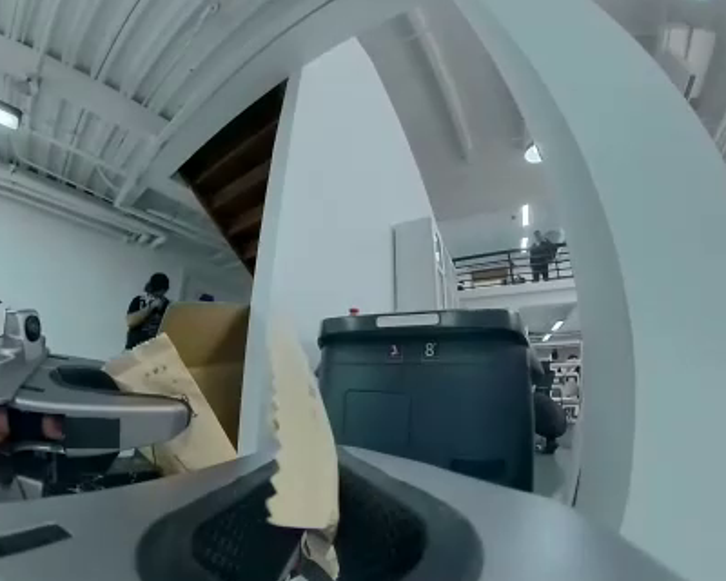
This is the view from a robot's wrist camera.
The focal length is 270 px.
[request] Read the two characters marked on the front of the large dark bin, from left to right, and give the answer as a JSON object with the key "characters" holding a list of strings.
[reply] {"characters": ["3", "8"]}
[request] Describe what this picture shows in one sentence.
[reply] A wide-angle view from a gripper in a white industrial-style room shows a pale, jagged-edged piece close to the camera, a large dark bin behind it, cardboard on the left and people in the background.
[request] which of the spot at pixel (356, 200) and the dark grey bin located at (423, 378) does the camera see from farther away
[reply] The spot at pixel (356, 200)
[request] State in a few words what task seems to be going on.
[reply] Handling pieces of paper or cardboard
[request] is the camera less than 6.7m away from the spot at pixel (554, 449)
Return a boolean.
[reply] True
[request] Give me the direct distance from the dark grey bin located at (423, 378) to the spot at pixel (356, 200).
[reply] 1.11m
